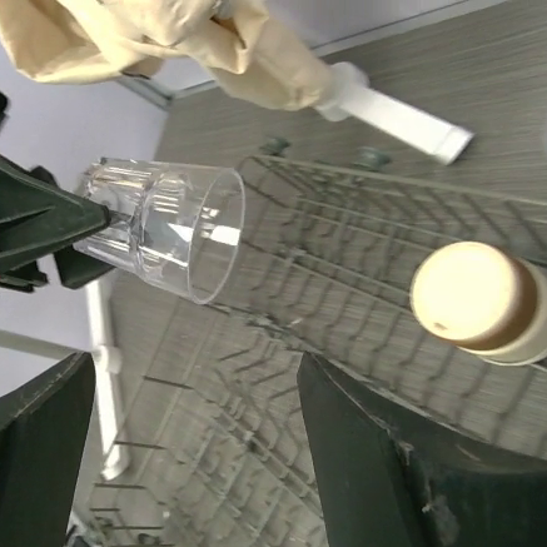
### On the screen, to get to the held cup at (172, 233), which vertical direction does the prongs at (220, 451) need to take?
up

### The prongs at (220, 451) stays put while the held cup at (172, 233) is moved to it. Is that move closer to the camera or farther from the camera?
farther

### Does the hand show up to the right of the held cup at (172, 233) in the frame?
yes

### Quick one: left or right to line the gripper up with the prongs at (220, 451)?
right

